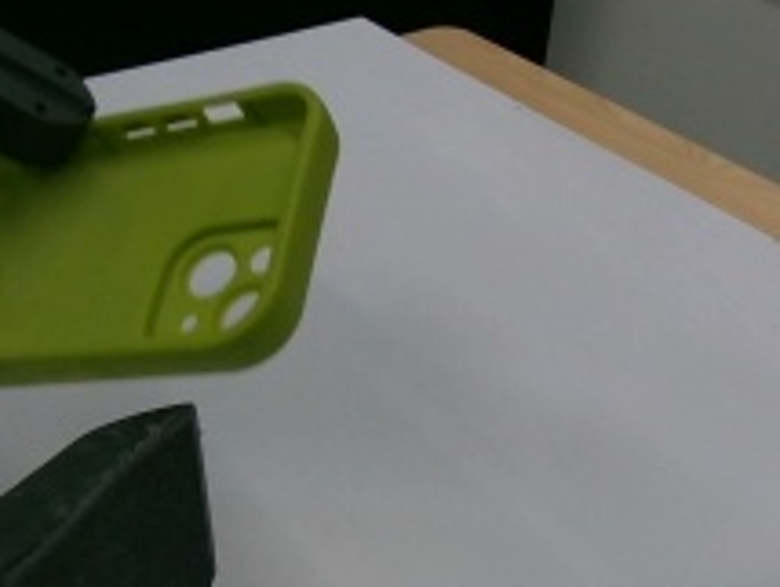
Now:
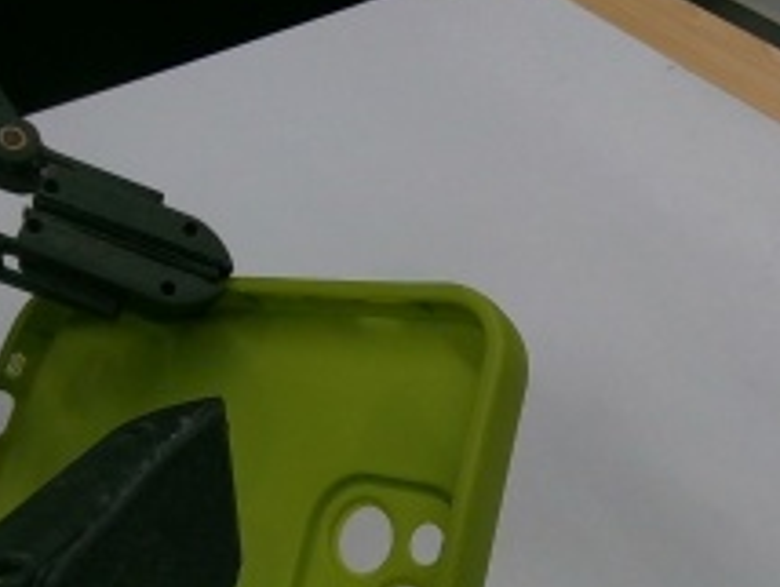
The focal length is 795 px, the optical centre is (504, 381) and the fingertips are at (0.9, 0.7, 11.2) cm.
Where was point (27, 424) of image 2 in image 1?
out of view
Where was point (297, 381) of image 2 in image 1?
[150, 184]
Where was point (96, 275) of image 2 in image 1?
out of view
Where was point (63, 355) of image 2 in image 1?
out of view
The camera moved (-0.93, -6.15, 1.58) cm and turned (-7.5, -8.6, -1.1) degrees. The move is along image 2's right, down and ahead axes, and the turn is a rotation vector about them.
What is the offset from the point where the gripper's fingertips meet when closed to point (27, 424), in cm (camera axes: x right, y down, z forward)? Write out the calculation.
Match in image 1: out of view, so can't triangulate
Depth by eye ≈ 20.6 cm
Right of the camera = (x − centre x) × depth ÷ focal length = (27 − 504) × 20.6 ÷ 795 = -12.4 cm
Down from the camera = (y − centre y) × depth ÷ focal length = (424 − 381) × 20.6 ÷ 795 = 1.1 cm
From the fingertips = (right, down, depth) − fingertips = (-12.4, 1.1, 20.6) − (0.9, 0.7, 11.2) = (-13.3, 0.4, 9.4) cm
Would the fingertips close on that exact spot? no
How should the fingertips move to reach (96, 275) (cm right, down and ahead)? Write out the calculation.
Match in image 1: out of view, so can't triangulate
Depth by eye ≈ 16.2 cm
Right of the camera = (x − centre x) × depth ÷ focal length = (96 − 504) × 16.2 ÷ 795 = -8.3 cm
Down from the camera = (y − centre y) × depth ÷ focal length = (275 − 381) × 16.2 ÷ 795 = -2.2 cm
From the fingertips = (right, down, depth) − fingertips = (-8.3, -2.2, 16.2) − (0.9, 0.7, 11.2) = (-9.2, -2.9, 5.0) cm
Would the fingertips close on that exact spot? no
